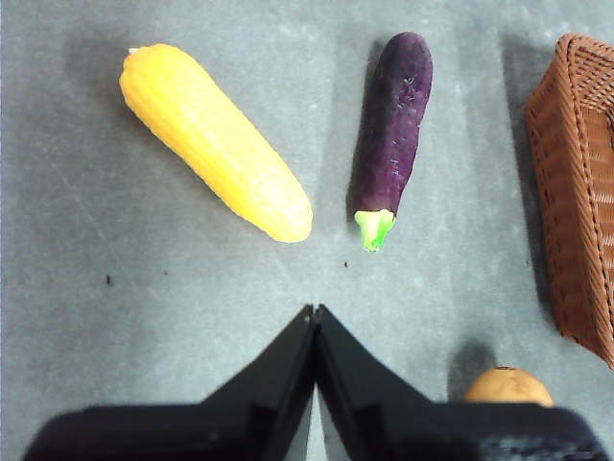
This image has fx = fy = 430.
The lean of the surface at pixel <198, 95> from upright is 85°.
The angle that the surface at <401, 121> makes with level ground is 8°.
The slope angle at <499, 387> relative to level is 64°.
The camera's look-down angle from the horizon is 60°.
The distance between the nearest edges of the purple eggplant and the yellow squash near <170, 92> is 4.0 cm.
